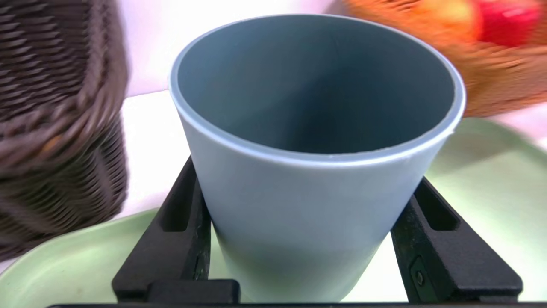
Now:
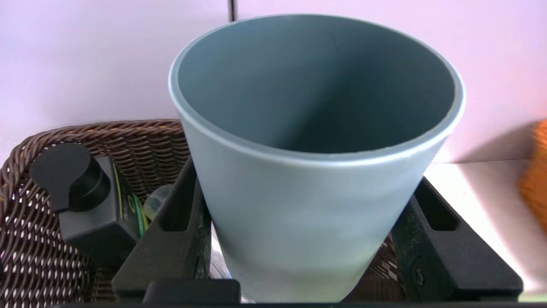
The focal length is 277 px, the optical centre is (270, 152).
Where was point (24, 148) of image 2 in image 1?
out of view
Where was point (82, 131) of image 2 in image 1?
out of view
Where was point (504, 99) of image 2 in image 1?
out of view
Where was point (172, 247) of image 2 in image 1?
on the gripper
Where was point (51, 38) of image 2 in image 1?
out of view
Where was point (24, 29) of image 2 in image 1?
out of view
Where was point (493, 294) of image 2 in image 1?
on the gripper
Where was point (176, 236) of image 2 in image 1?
on the gripper
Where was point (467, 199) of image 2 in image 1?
hidden
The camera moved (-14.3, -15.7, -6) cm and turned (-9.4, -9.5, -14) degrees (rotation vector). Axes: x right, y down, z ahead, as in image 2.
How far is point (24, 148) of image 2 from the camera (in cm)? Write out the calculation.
Match in image 1: out of view, so can't triangulate
Estimated depth ≈ 22.3 cm
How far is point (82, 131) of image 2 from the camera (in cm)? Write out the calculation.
Match in image 1: out of view, so can't triangulate
Estimated depth ≈ 24.2 cm
